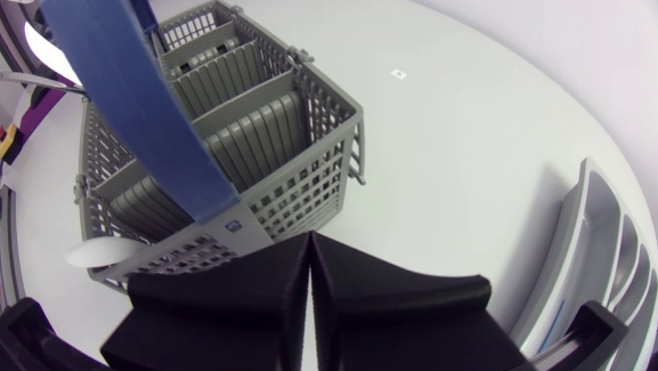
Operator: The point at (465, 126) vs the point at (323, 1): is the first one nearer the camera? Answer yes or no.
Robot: Yes.
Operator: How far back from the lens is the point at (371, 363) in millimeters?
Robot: The depth is 35 millimetres.
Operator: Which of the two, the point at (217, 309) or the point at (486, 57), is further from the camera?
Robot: It would be the point at (486, 57).
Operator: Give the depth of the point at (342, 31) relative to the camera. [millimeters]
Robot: 350 millimetres.
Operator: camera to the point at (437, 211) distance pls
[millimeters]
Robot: Depth: 216 millimetres.
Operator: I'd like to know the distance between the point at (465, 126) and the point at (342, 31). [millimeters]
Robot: My estimate is 235 millimetres.
